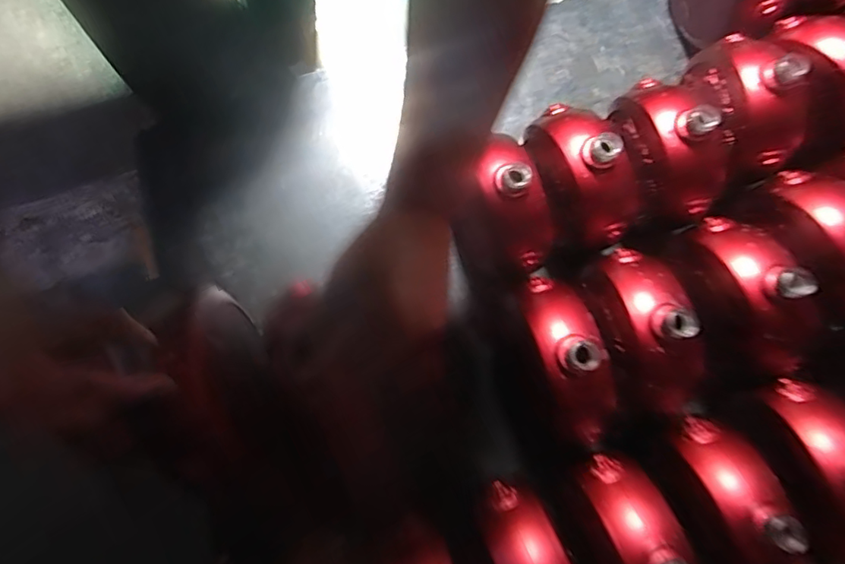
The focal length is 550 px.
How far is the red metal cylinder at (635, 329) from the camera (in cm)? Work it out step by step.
Edge pixels: (614, 246), (686, 411)
Physical size ~ 14.9 cm
Apparent size = sqrt((686 - 614)**2 + (411 - 246)**2) = 180 px
Depth = focal length * physical size / apparent size = 550 * 14.9 / 180 = 45.5 cm
